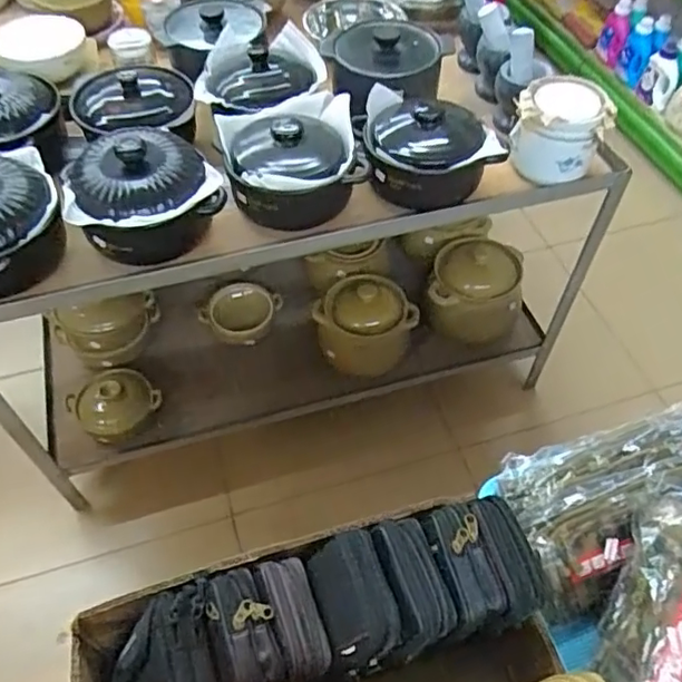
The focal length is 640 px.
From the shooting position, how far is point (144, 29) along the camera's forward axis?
4.553 feet

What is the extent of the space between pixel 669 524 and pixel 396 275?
44.21 inches

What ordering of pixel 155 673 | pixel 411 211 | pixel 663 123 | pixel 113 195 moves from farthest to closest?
pixel 663 123 > pixel 411 211 > pixel 113 195 > pixel 155 673

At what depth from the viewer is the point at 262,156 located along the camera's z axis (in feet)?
3.683

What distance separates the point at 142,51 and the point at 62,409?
32.19 inches

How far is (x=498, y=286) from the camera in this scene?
5.309ft

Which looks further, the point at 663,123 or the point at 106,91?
the point at 663,123

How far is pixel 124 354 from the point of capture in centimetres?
157.7

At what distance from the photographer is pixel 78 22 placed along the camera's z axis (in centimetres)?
143.8

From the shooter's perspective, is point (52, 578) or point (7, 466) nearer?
point (52, 578)

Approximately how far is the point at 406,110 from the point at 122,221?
1.904ft

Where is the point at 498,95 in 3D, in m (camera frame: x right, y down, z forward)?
(0.331, -0.515, 1.335)

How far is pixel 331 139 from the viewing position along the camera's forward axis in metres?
1.115

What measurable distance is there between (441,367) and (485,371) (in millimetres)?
139

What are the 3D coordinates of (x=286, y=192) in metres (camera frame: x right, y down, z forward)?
(-0.090, -0.249, 1.065)

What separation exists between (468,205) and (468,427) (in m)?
0.788

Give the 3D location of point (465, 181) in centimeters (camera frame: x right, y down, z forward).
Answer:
(22.5, -28.9, 115.3)

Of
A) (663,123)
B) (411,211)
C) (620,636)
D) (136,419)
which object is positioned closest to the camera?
(620,636)

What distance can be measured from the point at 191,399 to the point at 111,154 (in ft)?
2.254

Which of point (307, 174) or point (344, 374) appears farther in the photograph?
point (344, 374)

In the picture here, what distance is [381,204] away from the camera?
1.180 m

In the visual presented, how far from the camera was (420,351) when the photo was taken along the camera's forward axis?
161.1 cm

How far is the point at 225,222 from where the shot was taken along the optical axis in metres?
1.147
